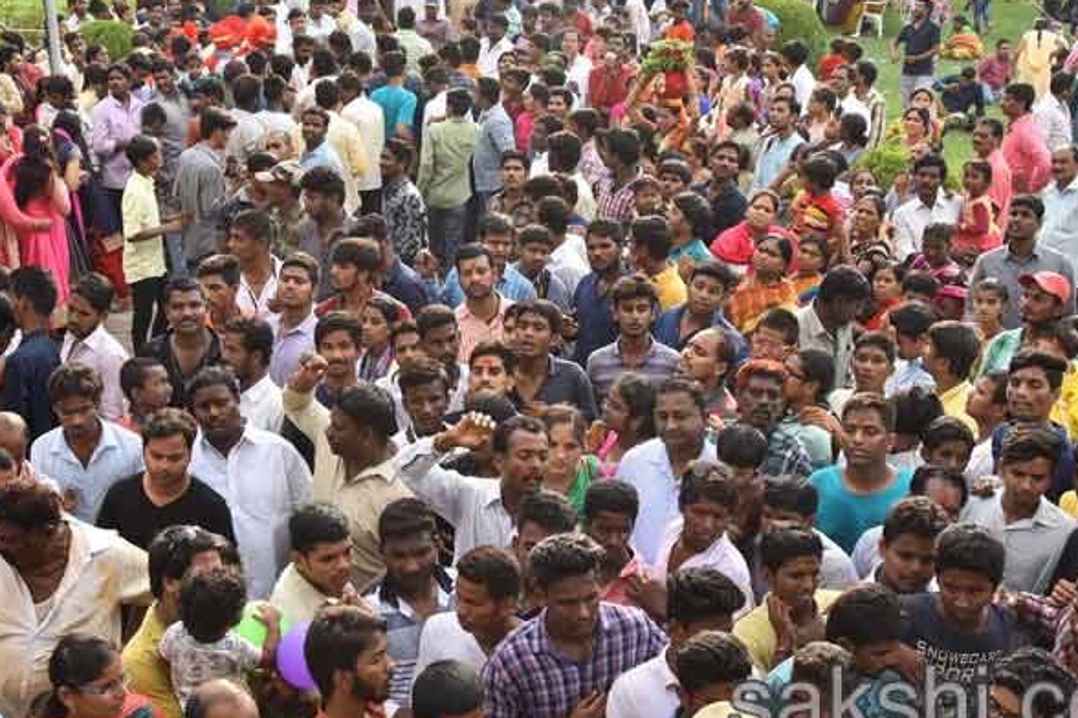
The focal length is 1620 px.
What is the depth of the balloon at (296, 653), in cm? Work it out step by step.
Edges: (298, 622), (308, 692)
Real size ≈ 18.3 cm
Apparent size = √((308 - 298)² + (692 - 622)²) = 71 px
Distance = focal length × real size / apparent size = 1620 × 18.3 / 71 = 417.5 cm
